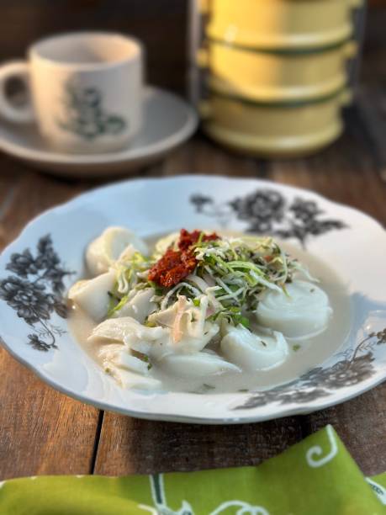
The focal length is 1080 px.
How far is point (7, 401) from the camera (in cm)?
63.2
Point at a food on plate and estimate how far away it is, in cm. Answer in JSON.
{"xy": [194, 305], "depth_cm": 63.3}
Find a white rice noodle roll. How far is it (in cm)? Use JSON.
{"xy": [196, 364], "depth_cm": 61.4}
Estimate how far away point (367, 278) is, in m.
0.697
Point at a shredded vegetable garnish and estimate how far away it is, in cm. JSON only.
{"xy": [209, 274], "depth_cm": 66.1}
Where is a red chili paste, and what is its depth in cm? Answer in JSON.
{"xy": [178, 259], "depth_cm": 66.9}
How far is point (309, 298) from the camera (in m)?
0.668
